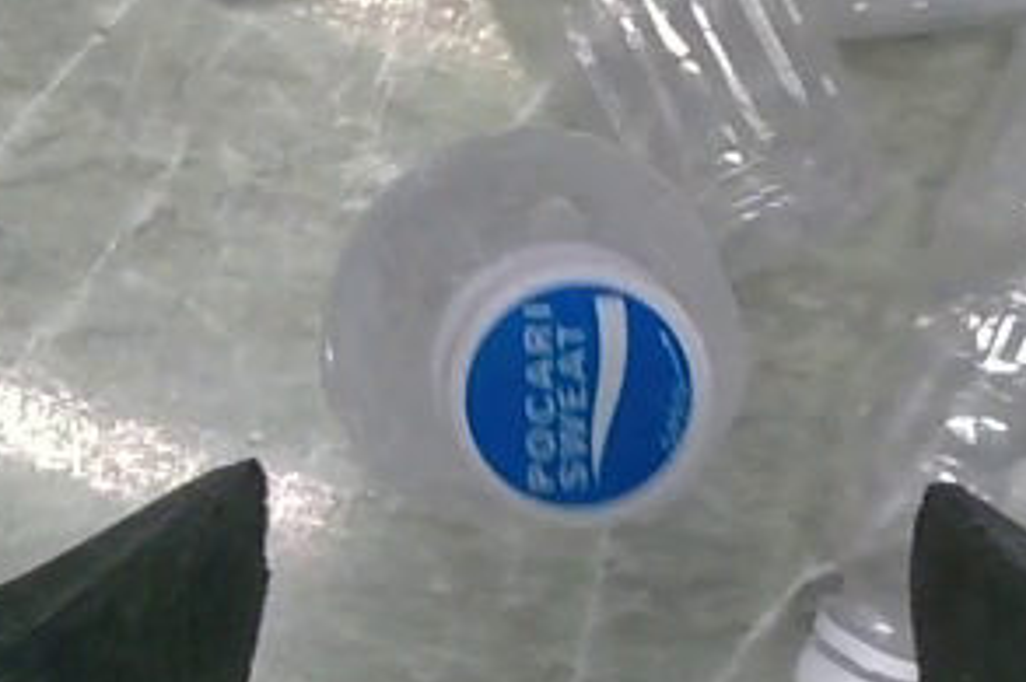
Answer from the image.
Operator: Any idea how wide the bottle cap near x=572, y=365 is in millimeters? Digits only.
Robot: 27
